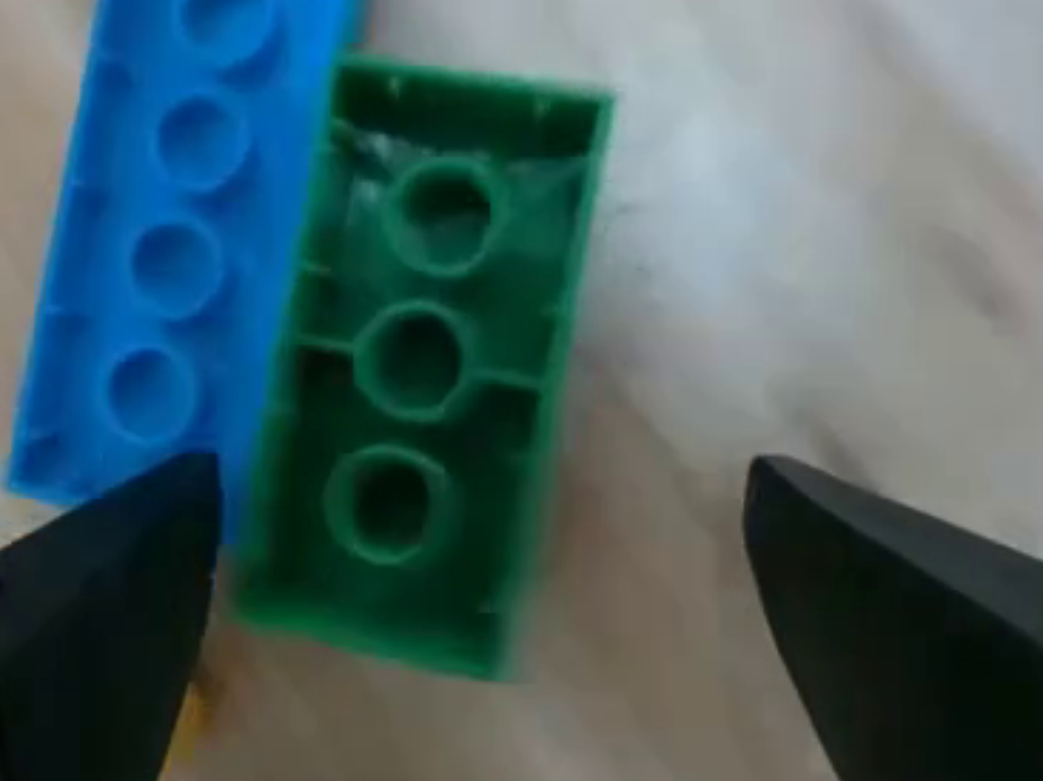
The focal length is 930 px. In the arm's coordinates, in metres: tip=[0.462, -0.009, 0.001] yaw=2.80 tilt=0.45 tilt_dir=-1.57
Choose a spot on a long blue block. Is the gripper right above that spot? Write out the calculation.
Long blue block: at (200, 155)
Spot straight below the gripper: (488, 488)
Error right in the image ~ -0.036 m
Error up in the image ~ 0.040 m
Image right, in the arm's axes = (cos(yaw), sin(yaw)) = (cos(2.80), sin(2.80)) = (-0.942, 0.335)
Image up, in the arm's axes = (-sin(yaw), cos(yaw)) = (-0.335, -0.942)
Move = error right * image right + error up * image up = -0.036 * (-0.942, 0.335) + 0.040 * (-0.335, -0.942) = (0.021, -0.050) m
New position = tip + move = (0.462, -0.009) + (0.021, -0.050) = (0.483, -0.059) m
Length of the move = sqrt(0.021**2 + (-0.050)**2) = 0.054 m
Lined up (within 0.02 m)? 0.054 >= 0.02, so no
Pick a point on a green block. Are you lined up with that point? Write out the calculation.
Green block: at (428, 357)
Spot straight below the gripper: (488, 488)
Error right in the image ~ -0.006 m
Error up in the image ~ 0.015 m
Image right, in the arm's axes = (cos(yaw), sin(yaw)) = (cos(2.80), sin(2.80)) = (-0.942, 0.335)
Image up, in the arm's axes = (-sin(yaw), cos(yaw)) = (-0.335, -0.942)
Move = error right * image right + error up * image up = -0.006 * (-0.942, 0.335) + 0.015 * (-0.335, -0.942) = (0.001, -0.016) m
New position = tip + move = (0.462, -0.009) + (0.001, -0.016) = (0.463, -0.025) m
Length of the move = sqrt(0.001**2 + (-0.016)**2) = 0.016 m
Lined up (within 0.02 m)? 0.016 < 0.02, so yes
